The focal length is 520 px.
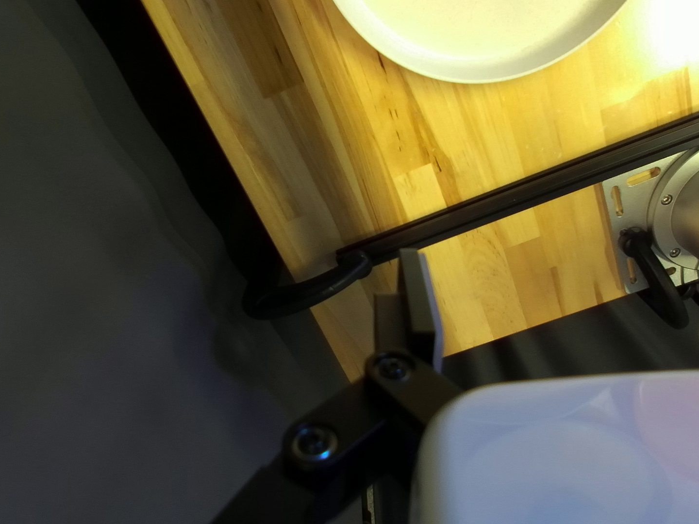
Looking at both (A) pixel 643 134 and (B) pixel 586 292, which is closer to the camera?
(A) pixel 643 134

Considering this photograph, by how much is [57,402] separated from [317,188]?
0.246m

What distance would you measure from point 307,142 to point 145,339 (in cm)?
20.0

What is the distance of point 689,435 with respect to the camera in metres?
0.069

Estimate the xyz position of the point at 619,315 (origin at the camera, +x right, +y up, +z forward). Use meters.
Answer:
(0.265, -0.053, 0.503)

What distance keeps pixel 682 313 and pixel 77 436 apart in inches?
18.88

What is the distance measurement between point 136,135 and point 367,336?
0.277 meters

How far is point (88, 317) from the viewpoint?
36.3cm

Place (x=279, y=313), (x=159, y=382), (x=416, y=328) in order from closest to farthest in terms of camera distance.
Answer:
(x=416, y=328) → (x=159, y=382) → (x=279, y=313)

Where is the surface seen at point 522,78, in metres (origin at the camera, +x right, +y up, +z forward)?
(0.135, 0.143, 0.405)

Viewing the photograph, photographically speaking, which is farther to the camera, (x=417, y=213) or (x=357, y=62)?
(x=417, y=213)

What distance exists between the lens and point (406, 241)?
0.455 metres

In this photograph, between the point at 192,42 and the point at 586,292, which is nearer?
the point at 192,42

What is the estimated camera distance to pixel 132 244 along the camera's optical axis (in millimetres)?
431

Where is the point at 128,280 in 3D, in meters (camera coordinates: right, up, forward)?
(-0.174, -0.015, 0.411)

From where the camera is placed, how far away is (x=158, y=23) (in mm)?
383

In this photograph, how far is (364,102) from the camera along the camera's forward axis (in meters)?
0.411

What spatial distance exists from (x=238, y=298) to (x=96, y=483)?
22.9 cm

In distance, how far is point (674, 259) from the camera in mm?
465

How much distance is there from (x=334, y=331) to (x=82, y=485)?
0.254 meters

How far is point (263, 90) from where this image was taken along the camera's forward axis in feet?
1.334

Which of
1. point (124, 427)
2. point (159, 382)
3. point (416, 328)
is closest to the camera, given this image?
point (416, 328)

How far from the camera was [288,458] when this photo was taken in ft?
0.299
